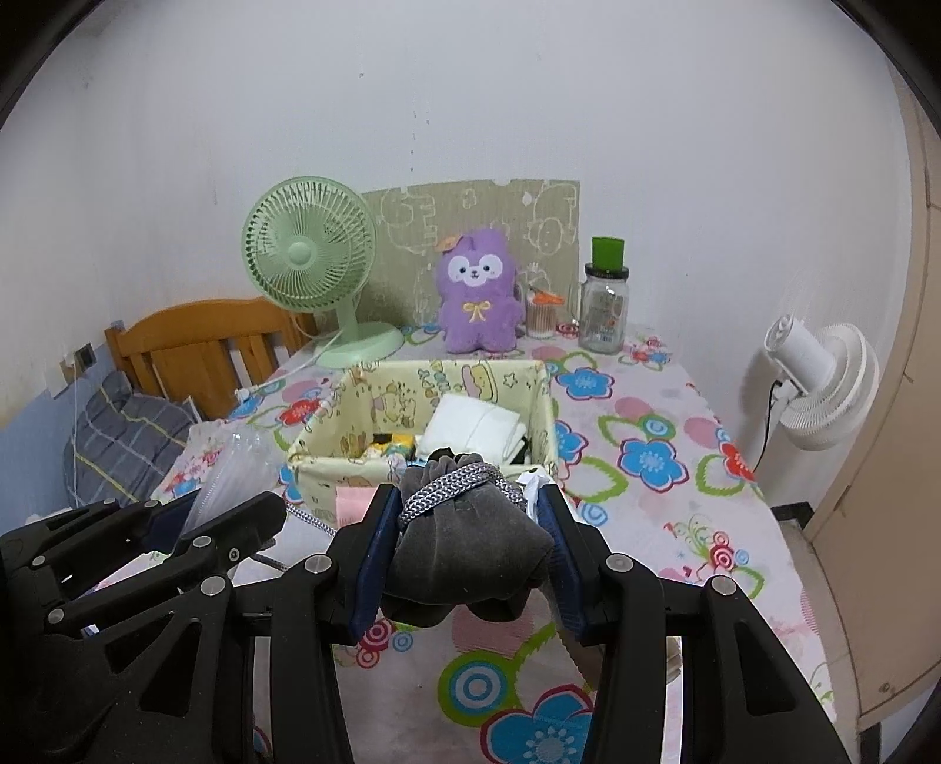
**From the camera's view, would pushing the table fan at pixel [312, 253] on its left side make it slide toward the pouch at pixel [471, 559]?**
Yes.

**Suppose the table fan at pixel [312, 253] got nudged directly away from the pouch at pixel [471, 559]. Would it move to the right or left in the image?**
Left.

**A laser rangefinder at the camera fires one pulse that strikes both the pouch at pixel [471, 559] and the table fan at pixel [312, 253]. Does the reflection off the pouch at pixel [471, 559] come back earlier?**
Yes.

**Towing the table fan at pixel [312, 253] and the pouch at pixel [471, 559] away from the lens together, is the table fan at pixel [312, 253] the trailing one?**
No.

